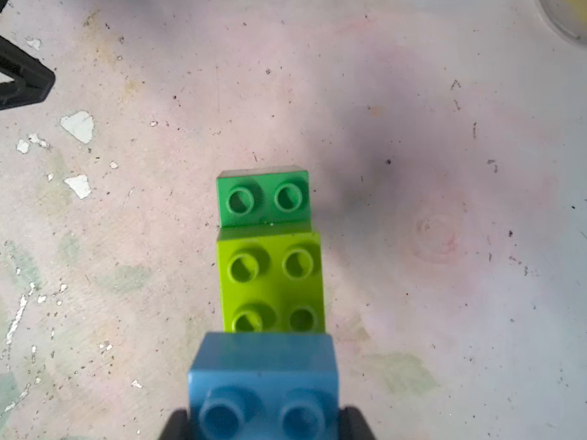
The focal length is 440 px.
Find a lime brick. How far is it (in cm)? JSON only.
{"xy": [271, 283], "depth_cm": 13.2}
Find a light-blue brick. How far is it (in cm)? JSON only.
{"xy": [264, 433], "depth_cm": 8.8}
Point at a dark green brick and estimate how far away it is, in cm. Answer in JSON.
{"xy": [264, 199], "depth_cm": 14.5}
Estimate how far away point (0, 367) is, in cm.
29.0
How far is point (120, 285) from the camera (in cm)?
28.9
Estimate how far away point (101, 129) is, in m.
0.283
